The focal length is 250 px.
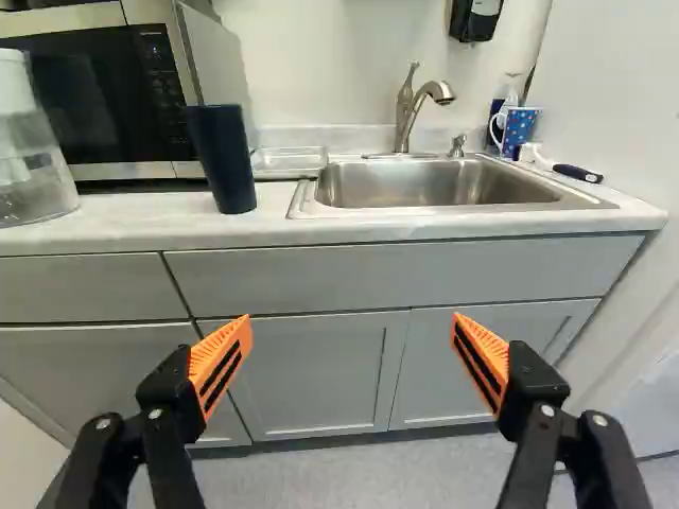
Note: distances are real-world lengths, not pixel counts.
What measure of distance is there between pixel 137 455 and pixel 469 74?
1131 mm

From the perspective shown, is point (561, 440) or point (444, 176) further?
point (444, 176)

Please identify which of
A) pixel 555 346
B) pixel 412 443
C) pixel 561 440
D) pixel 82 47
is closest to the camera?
pixel 561 440

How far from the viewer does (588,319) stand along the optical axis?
61.9 centimetres

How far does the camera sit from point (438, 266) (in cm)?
48.3

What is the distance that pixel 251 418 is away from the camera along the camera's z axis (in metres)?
0.719

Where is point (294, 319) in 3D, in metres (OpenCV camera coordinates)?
(-0.117, 0.117, 0.538)

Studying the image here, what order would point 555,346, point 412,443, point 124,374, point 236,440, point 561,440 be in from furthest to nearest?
point 412,443 > point 236,440 > point 555,346 > point 124,374 > point 561,440

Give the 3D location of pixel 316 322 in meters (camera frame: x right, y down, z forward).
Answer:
(-0.070, 0.126, 0.548)

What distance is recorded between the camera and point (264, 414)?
72.2cm

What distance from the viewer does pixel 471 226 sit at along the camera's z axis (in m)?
0.442

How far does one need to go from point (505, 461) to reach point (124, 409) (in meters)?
1.111

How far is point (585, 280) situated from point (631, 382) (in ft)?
0.841

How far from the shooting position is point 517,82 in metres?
0.814

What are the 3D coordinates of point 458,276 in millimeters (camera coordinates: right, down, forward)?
(217, 23, 500)

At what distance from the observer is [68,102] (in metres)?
0.453

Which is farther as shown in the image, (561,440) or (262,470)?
(262,470)

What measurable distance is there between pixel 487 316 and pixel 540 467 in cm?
55.0

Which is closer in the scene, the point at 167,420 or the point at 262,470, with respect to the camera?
the point at 167,420

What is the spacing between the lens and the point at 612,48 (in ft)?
1.752

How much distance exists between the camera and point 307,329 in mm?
559

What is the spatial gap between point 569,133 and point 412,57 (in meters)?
0.515

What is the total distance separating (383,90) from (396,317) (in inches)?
29.87
